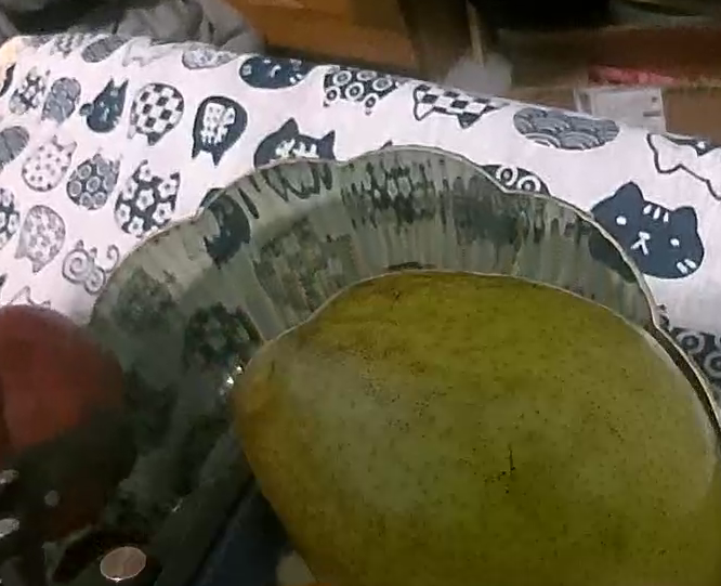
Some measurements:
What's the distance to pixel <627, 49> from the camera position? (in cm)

Approx. 57.6 centimetres

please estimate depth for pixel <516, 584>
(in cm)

Approx. 7.7 centimetres

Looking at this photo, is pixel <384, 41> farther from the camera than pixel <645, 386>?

Yes

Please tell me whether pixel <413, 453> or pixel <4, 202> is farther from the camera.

Pixel <4, 202>

